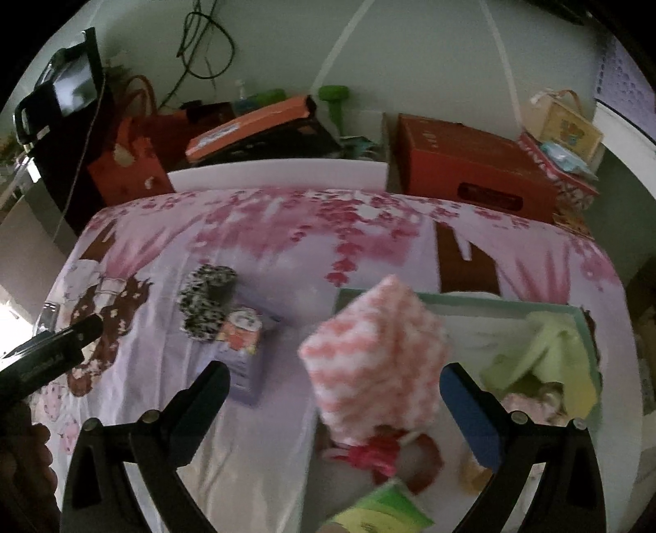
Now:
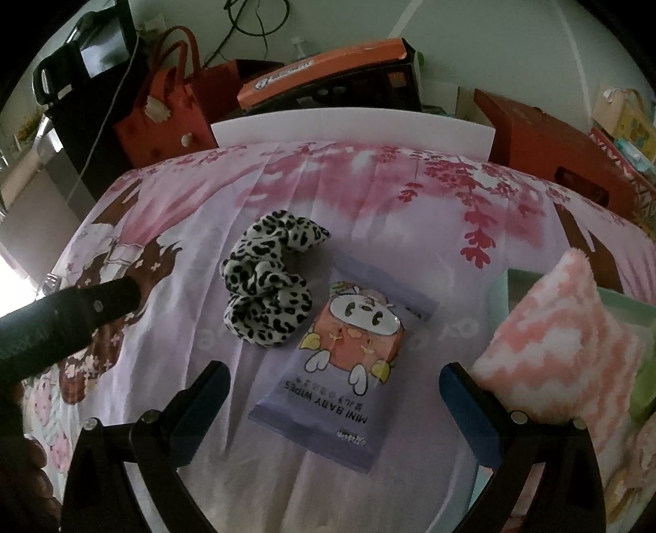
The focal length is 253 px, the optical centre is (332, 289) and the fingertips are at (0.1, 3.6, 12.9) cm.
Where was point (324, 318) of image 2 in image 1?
[226, 324]
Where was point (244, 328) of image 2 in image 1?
[191, 332]
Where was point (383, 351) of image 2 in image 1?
[252, 340]
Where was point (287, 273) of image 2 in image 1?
[209, 301]
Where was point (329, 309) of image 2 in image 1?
[229, 319]
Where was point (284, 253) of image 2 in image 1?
[209, 289]
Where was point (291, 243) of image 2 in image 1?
[212, 283]
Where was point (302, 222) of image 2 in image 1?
[219, 269]
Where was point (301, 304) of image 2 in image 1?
[219, 317]
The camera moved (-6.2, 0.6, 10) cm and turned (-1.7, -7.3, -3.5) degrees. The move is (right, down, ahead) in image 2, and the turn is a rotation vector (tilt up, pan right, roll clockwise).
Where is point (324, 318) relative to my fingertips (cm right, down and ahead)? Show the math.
Same point in image 1: (226, 324)
Lens distortion: too large to triangulate
Estimated depth ≈ 11.4 cm
Right of the camera = (x - centre x) · depth / focal length = (324 - 332) · 11.4 / 253 = -0.4 cm
Down from the camera = (y - centre y) · depth / focal length = (318 - 289) · 11.4 / 253 = 1.3 cm
From the fingertips = (right, down, depth) - fingertips = (-0.4, 1.3, 11.4) - (0.1, 3.6, 12.9) = (-0.5, -2.3, -1.5) cm
Between the fingers? no
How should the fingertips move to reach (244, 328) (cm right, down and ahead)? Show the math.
Same point in image 1: (191, 332)
Lens distortion: too large to triangulate
Estimated depth ≈ 12.5 cm
Right of the camera ≈ -4.5 cm
Down from the camera ≈ 2.0 cm
From the fingertips = (right, down, depth) - fingertips = (-4.5, 2.0, 12.5) - (0.1, 3.6, 12.9) = (-4.6, -1.6, -0.4) cm
Between the fingers? maybe
